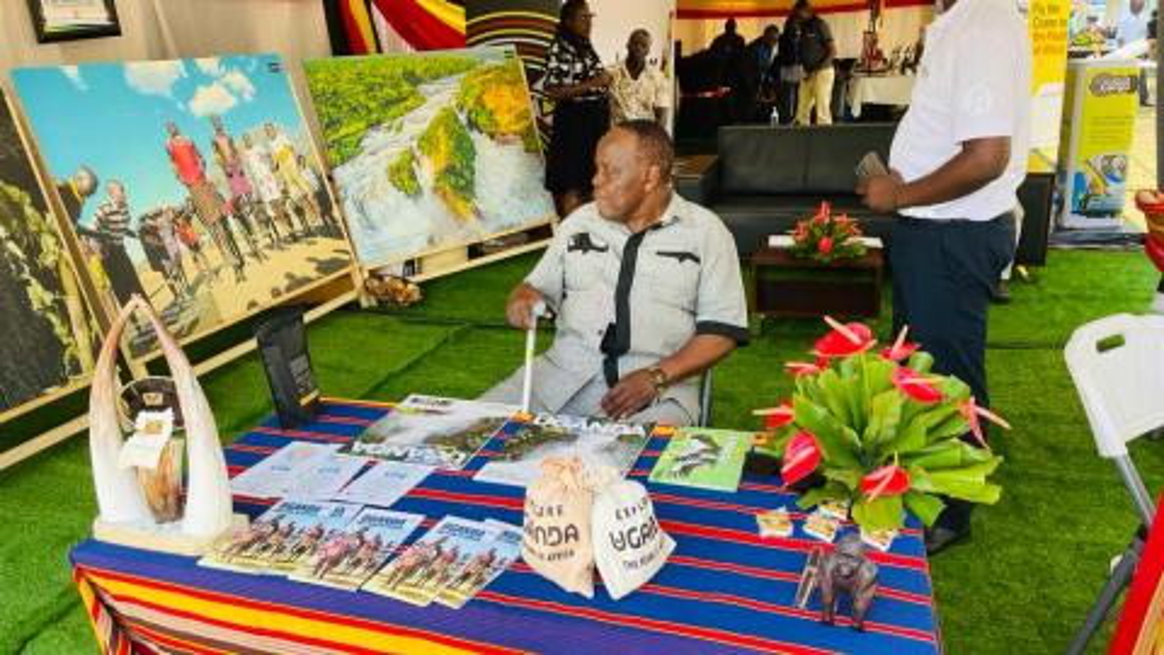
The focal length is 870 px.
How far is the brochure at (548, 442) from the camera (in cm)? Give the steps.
Edges: (481, 466), (646, 443)
Actual span ≈ 29.1 cm
Span in the image = √((646 - 481)² + (466 - 443)²) = 167 px
Distance from the camera = focal length × actual span / span in the image = 870 × 29.1 / 167 = 151.6 cm
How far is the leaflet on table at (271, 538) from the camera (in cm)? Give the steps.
Edges: (199, 564), (363, 507)
Actual span ≈ 25.2 cm
Span in the image = √((363 - 199)² + (564 - 507)²) = 174 px
Distance from the camera = focal length × actual span / span in the image = 870 × 25.2 / 174 = 126.0 cm
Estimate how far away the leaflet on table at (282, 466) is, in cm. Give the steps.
Edges: (242, 496), (327, 443)
Actual span ≈ 16.9 cm
Span in the image = √((327 - 242)² + (496 - 443)²) = 100 px
Distance from the camera = focal length × actual span / span in the image = 870 × 16.9 / 100 = 147.0 cm
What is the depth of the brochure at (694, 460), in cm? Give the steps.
Edges: (648, 480), (753, 436)
Actual span ≈ 18.9 cm
Span in the image = √((753 - 648)² + (480 - 436)²) = 114 px
Distance from the camera = focal length × actual span / span in the image = 870 × 18.9 / 114 = 144.2 cm
